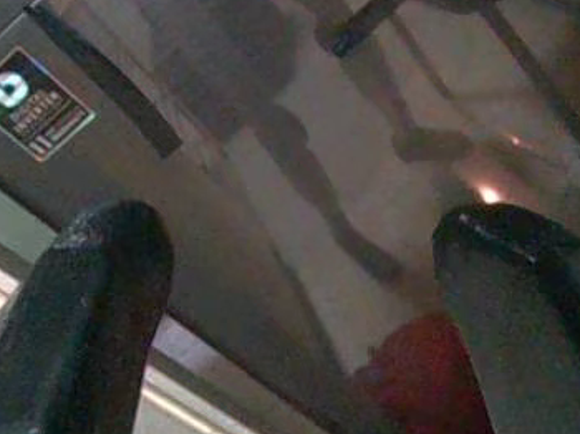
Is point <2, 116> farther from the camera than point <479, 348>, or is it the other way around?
point <2, 116>

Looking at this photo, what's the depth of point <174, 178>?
approx. 0.396 m

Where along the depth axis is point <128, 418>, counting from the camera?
approx. 0.081 m

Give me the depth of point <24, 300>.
approx. 0.069 m

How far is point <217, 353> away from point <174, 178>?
approx. 0.150 m

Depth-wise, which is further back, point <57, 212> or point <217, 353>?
point <217, 353>

